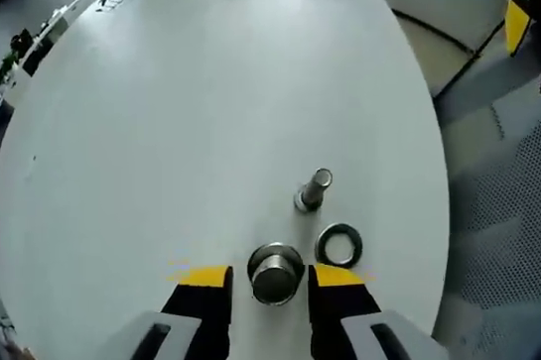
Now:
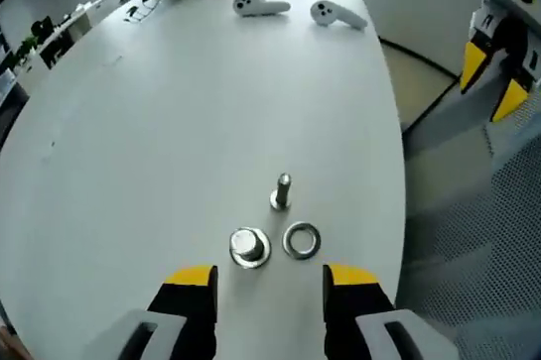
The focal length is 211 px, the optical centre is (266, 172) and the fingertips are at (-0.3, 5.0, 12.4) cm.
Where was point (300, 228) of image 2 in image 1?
[336, 232]
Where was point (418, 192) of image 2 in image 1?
[456, 164]
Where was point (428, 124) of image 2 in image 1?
[459, 90]
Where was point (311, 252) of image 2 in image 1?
[351, 261]
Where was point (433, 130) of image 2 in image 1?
[465, 96]
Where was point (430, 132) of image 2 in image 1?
[462, 99]
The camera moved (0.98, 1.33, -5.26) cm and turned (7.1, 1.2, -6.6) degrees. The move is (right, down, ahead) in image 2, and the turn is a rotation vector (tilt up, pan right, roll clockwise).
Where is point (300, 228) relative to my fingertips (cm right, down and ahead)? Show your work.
Same point in image 1: (336, 232)
Lens distortion: small
Without the rotation = (336, 232) rotated by (-7.1, -1.2, 6.6) degrees = (325, 269)
Shift in y = 269 - 228 = 41 px
Pixels from centre = 269 - 172 = 97 px
Depth = (focal length × move down - pixels from centre × move ahead) / shift = (211 × 1.33 - 97 × (-5.26)) / 41 = (280.63 - (-510.22)) / 41 = 790.85 / 41 = 19.3 cm
Right of the camera ≈ 3.3 cm
Down from the camera ≈ 5.3 cm
From the fingertips = (right, down, depth) - fingertips = (3.3, 5.3, 19.3) - (-0.3, 5.0, 12.4) = (3.6, 0.3, 6.9) cm
Between the fingers? no
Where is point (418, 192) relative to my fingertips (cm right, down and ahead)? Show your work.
Same point in image 1: (456, 164)
Lens distortion: too large to triangulate
Estimated depth ≈ 21.6 cm
Right of the camera ≈ 19.4 cm
Down from the camera ≈ 2.5 cm
From the fingertips = (right, down, depth) - fingertips = (19.4, 2.5, 21.6) - (-0.3, 5.0, 12.4) = (19.7, -2.5, 9.2) cm
Between the fingers? no
